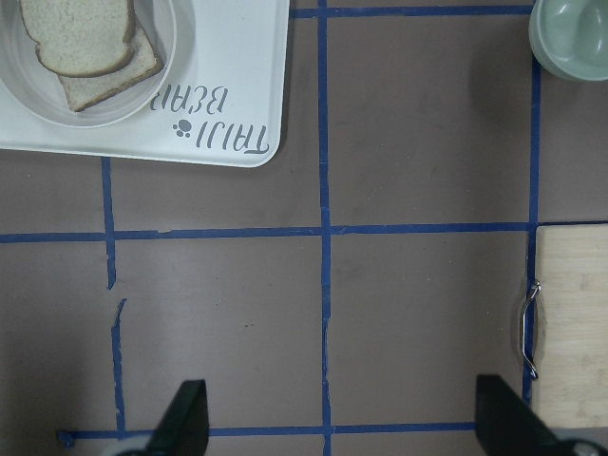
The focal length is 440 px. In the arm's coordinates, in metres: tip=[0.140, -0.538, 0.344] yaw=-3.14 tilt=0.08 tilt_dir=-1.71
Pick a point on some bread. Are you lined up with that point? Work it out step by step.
Bread: at (83, 37)
Spot straight below the gripper: (314, 268)
Error right in the image ~ -0.227 m
Error up in the image ~ 0.242 m
Image right, in the arm's axes = (cos(yaw), sin(yaw)) = (cos(-3.14), sin(-3.14)) = (-1.000, -0.002)
Image up, in the arm's axes = (-sin(yaw), cos(yaw)) = (0.002, -1.000)
Move = error right * image right + error up * image up = -0.227 * (-1.000, -0.002) + 0.242 * (0.002, -1.000) = (0.227, -0.242) m
New position = tip + move = (0.140, -0.538) + (0.227, -0.242) = (0.367, -0.780) m
Distance to move = sqrt(0.227**2 + (-0.242)**2) = 0.332 m
Lined up (within 0.02 m)? 0.332 >= 0.02, so no
